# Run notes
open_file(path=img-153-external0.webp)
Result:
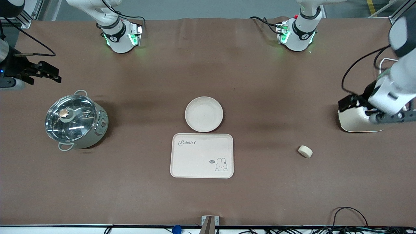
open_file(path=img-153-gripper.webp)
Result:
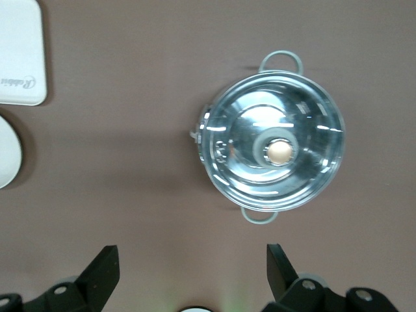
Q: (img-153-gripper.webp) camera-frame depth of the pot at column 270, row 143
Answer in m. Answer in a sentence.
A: The depth is 0.38 metres.
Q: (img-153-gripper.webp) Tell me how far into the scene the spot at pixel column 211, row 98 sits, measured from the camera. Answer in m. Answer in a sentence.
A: It's roughly 0.54 metres from the lens.
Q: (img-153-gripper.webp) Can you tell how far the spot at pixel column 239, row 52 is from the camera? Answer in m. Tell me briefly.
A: 0.52 metres or so.
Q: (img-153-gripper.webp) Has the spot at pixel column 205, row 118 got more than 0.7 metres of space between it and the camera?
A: Nope
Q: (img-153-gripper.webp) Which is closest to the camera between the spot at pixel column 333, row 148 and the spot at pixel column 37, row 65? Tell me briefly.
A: Should be the spot at pixel column 333, row 148.
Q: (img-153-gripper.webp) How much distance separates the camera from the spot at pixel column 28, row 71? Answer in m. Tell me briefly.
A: Approximately 0.53 metres.
